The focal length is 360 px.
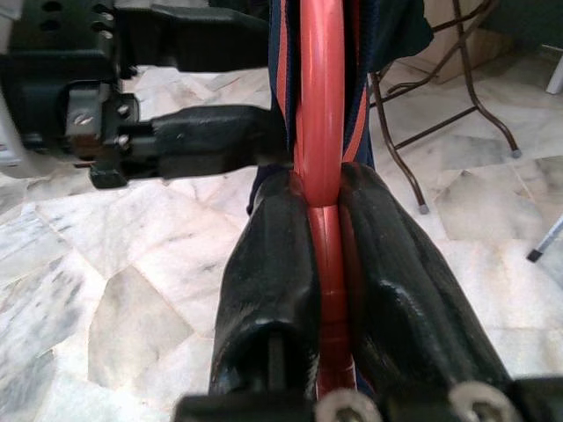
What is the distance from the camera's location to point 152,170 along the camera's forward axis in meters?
0.131

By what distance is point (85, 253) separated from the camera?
45.52 inches

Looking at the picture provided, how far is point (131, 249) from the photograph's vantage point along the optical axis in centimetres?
115.5

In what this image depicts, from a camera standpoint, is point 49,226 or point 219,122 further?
point 49,226

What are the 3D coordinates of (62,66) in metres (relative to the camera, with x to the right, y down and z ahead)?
(-0.072, -0.046, 0.117)

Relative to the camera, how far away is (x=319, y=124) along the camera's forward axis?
0.226ft

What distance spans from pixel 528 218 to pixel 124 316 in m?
1.258

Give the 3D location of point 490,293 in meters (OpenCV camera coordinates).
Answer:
(0.560, 0.232, 0.946)

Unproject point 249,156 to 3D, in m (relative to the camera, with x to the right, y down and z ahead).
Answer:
(-0.012, -0.018, 0.129)

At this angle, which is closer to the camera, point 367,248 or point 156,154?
point 367,248

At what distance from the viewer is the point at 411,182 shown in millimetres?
1136

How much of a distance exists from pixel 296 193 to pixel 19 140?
0.339 ft

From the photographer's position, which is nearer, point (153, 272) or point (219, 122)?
point (219, 122)

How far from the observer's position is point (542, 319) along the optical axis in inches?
34.61

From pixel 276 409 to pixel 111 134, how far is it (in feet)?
0.341

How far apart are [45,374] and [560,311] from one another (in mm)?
1307

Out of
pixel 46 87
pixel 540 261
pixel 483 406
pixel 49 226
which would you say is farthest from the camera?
pixel 49 226

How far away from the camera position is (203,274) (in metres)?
1.099

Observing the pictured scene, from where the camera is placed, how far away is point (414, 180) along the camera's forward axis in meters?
1.133

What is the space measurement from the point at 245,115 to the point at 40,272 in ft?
4.137

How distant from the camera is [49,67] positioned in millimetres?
115

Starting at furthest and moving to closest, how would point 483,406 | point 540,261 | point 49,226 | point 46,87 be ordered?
point 49,226 > point 540,261 > point 46,87 > point 483,406

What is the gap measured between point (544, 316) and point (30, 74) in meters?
1.113
